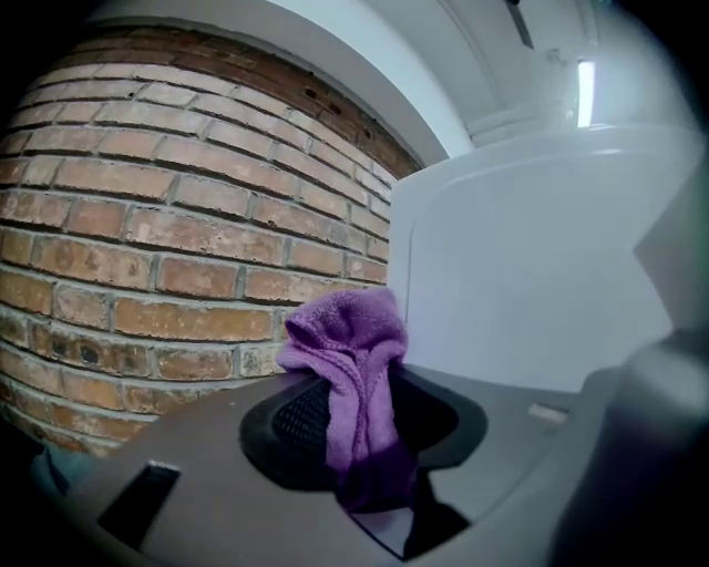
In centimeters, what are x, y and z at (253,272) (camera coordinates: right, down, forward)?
(-15.2, -1.4, 22.4)

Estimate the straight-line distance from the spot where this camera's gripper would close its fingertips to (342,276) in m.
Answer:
0.24

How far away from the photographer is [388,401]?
3.20 inches

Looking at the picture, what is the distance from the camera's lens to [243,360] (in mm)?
207

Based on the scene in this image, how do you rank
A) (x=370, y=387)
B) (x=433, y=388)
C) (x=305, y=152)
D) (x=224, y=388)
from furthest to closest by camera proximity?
(x=305, y=152), (x=224, y=388), (x=370, y=387), (x=433, y=388)

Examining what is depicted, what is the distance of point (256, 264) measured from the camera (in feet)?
0.74

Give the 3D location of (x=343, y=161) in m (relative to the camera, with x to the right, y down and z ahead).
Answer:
(-0.030, -0.282, 0.340)

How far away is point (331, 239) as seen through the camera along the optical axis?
320 mm

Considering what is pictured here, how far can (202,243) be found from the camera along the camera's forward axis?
175 mm

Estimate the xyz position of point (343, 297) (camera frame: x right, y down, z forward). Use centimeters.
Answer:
(-0.7, 0.9, 9.4)

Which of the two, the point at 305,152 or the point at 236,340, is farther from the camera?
the point at 305,152

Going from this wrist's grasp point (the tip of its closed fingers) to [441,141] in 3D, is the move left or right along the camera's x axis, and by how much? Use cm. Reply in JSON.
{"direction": "right", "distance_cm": 28.3}

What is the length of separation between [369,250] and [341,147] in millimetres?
260

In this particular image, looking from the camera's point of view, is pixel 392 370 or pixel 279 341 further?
pixel 279 341

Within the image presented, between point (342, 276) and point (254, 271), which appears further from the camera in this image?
point (342, 276)

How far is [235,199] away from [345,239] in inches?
8.34

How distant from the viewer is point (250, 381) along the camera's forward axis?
0.21 m

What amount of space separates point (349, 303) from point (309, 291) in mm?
208

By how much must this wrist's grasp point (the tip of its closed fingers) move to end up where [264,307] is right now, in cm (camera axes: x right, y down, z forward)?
(-14.8, -1.5, 12.4)

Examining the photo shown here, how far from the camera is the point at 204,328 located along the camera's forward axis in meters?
0.17

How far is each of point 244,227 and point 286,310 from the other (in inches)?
5.66

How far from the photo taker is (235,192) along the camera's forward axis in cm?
20.1

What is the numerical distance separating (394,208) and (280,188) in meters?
0.22

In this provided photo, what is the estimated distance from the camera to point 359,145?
37.4 cm

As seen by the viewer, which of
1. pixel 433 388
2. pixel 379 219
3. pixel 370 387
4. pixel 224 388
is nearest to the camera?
pixel 433 388

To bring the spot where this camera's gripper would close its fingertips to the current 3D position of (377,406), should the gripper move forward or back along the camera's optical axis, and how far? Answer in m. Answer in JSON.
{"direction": "back", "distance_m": 0.030}

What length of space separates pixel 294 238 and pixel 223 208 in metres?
0.12
